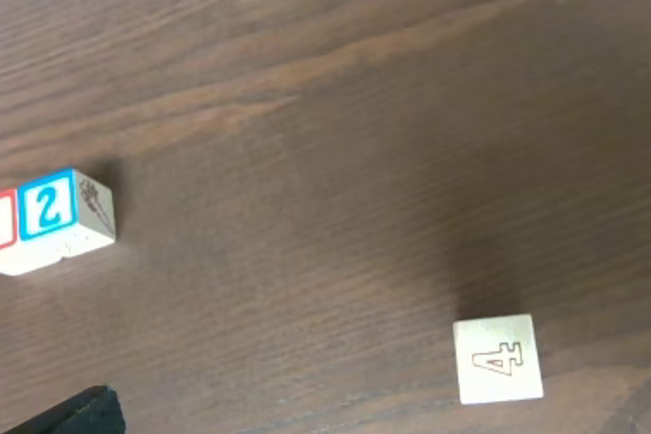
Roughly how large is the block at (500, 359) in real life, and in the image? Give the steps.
Physical span ≈ 2.9 cm
Edge pixels: (456, 364), (537, 355)
Span in the image = sqrt((537 - 456)^2 + (364 - 355)^2) = 81 px
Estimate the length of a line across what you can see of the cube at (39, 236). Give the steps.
Physical span ≈ 4.0 cm
Edge pixels: (22, 186), (49, 264)
Span in the image = sqrt((49 - 22)^2 + (264 - 186)^2) = 83 px
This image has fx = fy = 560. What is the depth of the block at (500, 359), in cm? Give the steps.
Distance from the camera = focal length * physical span / span in the image = 560 * 2.9 / 81 = 20.0 cm
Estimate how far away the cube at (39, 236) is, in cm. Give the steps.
Distance from the camera = focal length * physical span / span in the image = 560 * 4.0 / 83 = 27.0 cm
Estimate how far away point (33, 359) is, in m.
0.268
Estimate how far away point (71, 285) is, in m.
0.277
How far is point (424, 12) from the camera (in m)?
0.290
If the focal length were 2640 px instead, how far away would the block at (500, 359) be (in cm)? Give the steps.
Distance from the camera = focal length * physical span / span in the image = 2640 * 2.9 / 81 = 94.5 cm
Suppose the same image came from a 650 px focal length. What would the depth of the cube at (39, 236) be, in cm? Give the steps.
Distance from the camera = focal length * physical span / span in the image = 650 * 4.0 / 83 = 31.3 cm
